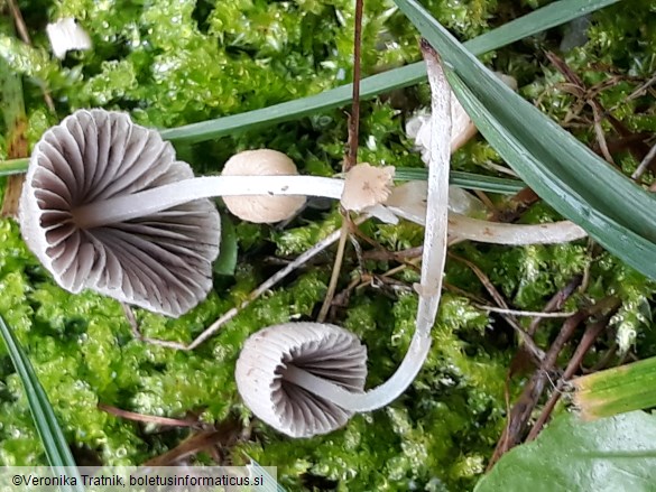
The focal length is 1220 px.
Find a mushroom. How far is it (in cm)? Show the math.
Position in the image: (132, 211)
Edges: (22, 195), (339, 197)
Apparent size = √((339 - 22)² + (197 - 195)²) = 317 px
Real size ≈ 2.4 cm
Depth = focal length × real size / apparent size = 1220 × 2.4 / 317 = 9.2 cm
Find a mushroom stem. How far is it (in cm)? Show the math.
Position in the image: (202, 192)
Edges: (72, 212), (341, 180)
Apparent size = √((341 - 72)² + (212 - 180)²) = 271 px
Real size ≈ 2.0 cm
Depth = focal length × real size / apparent size = 1220 × 2.0 / 271 = 9.0 cm
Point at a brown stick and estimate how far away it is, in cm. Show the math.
Position in the image: (542, 380)
Edges: (488, 470), (607, 297)
Apparent size = √((607 - 488)² + (470 - 297)²) = 210 px
Real size ≈ 1.6 cm
Depth = focal length × real size / apparent size = 1220 × 1.6 / 210 = 9.3 cm
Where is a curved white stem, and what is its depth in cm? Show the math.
Position in the image: (427, 263)
Edges: (367, 408), (434, 52)
Apparent size = √((434 - 367)² + (408 - 52)²) = 362 px
Real size ≈ 2.6 cm
Depth = focal length × real size / apparent size = 1220 × 2.6 / 362 = 8.8 cm
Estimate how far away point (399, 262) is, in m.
0.096
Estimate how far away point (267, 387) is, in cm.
9.0
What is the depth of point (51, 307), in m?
0.097
